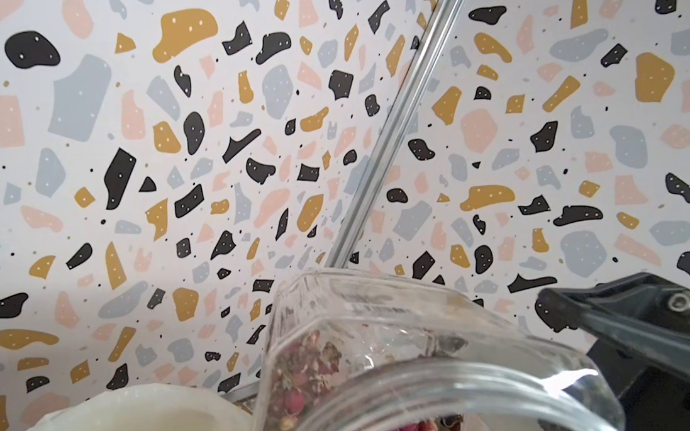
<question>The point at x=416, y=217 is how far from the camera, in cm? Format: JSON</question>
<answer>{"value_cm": 76.2}</answer>
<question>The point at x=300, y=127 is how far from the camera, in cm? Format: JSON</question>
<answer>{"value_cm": 59.2}</answer>
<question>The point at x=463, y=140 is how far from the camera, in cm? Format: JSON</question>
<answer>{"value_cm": 73.7}</answer>
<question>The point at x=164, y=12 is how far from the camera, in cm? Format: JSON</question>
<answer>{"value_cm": 37.5}</answer>
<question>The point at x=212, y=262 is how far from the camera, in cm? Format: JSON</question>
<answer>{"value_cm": 55.4}</answer>
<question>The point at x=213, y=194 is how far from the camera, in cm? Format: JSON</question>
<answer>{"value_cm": 50.7}</answer>
